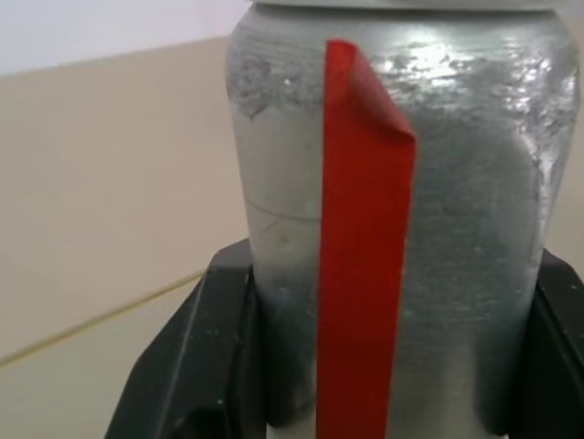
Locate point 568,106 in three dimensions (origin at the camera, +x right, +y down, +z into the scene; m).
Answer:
(0.032, -0.013, 0.061)

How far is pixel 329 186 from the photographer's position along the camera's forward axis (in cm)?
5.8

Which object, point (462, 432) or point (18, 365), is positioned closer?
point (462, 432)

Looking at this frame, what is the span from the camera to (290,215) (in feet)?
0.211

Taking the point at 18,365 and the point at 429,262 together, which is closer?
the point at 429,262

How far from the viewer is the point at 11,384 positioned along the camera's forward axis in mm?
164

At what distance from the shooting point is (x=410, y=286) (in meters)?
0.061

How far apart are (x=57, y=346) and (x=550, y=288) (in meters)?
0.156

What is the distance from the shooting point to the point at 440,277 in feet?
0.199

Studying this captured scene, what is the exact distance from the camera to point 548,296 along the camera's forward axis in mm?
70

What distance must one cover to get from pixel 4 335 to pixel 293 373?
5.76 inches

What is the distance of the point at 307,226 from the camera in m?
0.063

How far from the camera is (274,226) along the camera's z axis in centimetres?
6.6

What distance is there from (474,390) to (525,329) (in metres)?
0.011

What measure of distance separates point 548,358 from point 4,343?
17.1 cm

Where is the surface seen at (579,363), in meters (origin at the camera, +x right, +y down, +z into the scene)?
(0.033, 0.017, 0.061)

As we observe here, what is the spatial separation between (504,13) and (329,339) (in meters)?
0.042

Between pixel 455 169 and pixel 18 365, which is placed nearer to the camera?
pixel 455 169

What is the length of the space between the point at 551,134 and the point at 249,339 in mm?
44

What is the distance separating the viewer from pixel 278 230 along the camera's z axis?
0.066 m

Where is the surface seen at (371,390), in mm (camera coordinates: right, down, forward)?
(10, 21, 65)
